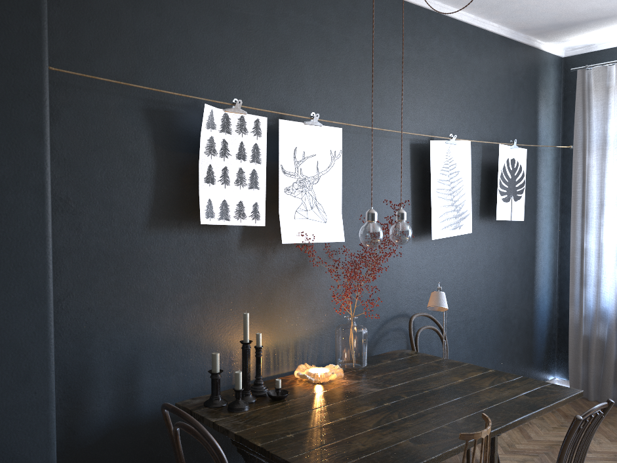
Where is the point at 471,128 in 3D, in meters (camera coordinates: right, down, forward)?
(1.20, -0.76, 4.31)

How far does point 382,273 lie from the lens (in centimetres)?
372

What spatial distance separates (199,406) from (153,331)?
41cm

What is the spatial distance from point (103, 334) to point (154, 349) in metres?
0.26

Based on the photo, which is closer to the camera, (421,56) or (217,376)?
(217,376)

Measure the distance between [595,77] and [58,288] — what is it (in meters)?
4.40

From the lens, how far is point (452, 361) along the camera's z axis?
337 cm

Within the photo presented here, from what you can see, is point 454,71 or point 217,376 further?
point 454,71

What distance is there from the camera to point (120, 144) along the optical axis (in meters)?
2.56

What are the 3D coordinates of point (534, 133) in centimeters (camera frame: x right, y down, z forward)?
(190, -82, 491)

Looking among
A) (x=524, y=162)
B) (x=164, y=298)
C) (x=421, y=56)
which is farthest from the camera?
(x=524, y=162)

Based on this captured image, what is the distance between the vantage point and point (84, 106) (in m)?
2.45

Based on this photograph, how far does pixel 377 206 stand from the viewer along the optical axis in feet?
12.0

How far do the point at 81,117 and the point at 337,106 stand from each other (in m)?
1.50

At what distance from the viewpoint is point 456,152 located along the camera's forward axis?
4.04 m

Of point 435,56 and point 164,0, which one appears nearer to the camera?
point 164,0

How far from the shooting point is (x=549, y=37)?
4755mm

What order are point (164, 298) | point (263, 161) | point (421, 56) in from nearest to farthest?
point (164, 298)
point (263, 161)
point (421, 56)

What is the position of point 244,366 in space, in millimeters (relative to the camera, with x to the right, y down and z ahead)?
(-289, 614, 2627)

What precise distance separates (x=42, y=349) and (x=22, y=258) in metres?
0.34

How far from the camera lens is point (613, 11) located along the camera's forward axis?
4147 mm

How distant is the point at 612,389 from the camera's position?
476 centimetres

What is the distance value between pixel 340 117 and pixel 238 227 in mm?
961
